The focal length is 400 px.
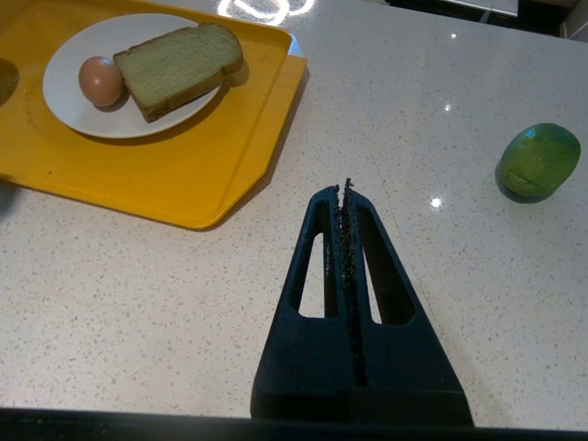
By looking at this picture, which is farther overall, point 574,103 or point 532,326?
point 574,103

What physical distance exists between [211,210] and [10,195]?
204mm

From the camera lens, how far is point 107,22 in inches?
19.69

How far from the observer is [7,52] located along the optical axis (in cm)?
49.8

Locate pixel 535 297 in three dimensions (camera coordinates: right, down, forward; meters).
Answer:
(0.223, 0.072, 0.356)

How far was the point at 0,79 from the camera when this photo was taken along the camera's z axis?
0.474 meters

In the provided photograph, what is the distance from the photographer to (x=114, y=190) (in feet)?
1.320

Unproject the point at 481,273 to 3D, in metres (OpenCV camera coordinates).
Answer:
(0.178, 0.050, 0.367)

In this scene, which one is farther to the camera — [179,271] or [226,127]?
[226,127]

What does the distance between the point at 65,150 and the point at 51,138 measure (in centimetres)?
2.6

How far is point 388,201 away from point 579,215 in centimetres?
20.0

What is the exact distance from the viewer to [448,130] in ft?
1.477

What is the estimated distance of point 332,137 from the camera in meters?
0.441

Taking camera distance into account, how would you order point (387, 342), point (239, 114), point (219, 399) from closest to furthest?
point (387, 342), point (219, 399), point (239, 114)

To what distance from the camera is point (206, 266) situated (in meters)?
0.366

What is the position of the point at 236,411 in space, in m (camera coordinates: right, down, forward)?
(-0.046, 0.150, 0.307)

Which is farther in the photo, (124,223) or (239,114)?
(239,114)

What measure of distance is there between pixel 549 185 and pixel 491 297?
12.3 centimetres

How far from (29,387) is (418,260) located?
0.350 meters

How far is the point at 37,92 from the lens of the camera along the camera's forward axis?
466 mm

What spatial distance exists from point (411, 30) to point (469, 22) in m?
0.091

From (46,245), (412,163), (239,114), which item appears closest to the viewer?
(46,245)

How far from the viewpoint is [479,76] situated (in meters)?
0.493
